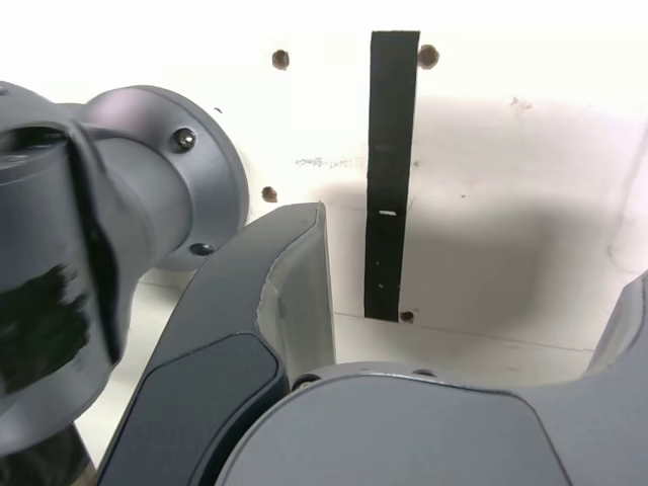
Input: How wide does the hand have to open to take the black bar at (395,50)?
1: 1.4 inches
2: 2.5 inches
3: 0.8 inches
Output: 3: 0.8 inches
Input: What's the physical length of the black bar at (395,50)?
1: 3.1 inches
2: 5.8 inches
Output: 2: 5.8 inches
Input: please estimate depth for the black bar at (395,50)
1: 9.8 inches
2: 6.4 inches
3: 14.8 inches
Output: 2: 6.4 inches
